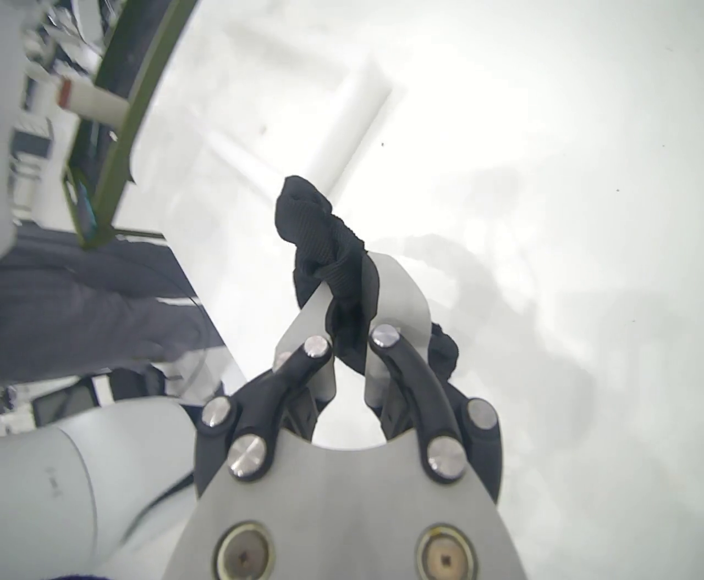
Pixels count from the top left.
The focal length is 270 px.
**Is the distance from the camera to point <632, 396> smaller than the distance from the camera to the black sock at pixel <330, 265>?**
no

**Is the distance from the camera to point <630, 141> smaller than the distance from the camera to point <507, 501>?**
yes

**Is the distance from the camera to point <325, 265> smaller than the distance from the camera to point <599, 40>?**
yes

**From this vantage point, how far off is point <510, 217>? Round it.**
21 cm

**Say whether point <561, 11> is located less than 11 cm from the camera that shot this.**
no

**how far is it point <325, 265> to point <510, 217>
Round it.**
18 cm

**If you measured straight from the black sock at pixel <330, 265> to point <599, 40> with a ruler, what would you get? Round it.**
27 cm

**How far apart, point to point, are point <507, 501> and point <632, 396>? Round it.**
13 cm

